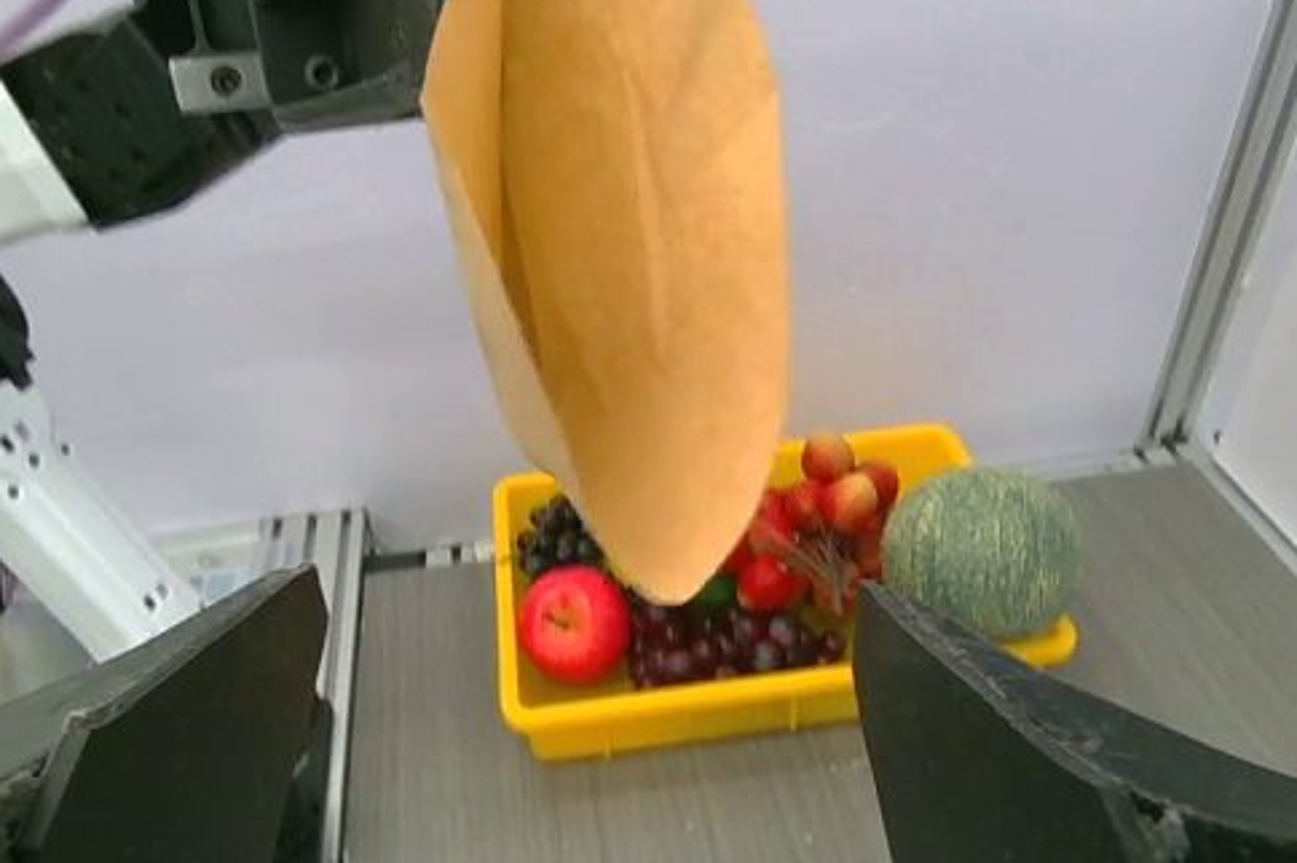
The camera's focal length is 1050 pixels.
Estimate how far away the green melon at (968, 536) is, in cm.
61.5
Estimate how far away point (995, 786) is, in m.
0.097
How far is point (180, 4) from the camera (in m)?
0.282
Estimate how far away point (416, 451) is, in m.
0.884
